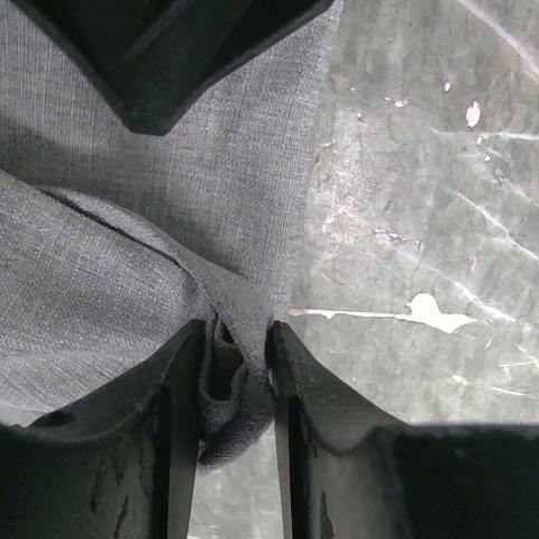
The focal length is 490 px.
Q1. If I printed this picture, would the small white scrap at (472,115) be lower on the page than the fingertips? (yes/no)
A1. No.

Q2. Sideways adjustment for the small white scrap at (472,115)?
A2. Roughly 8 centimetres right for the small white scrap at (472,115).

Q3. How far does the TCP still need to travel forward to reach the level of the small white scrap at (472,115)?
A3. 8 centimetres ahead.

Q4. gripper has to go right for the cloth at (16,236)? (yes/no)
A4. no

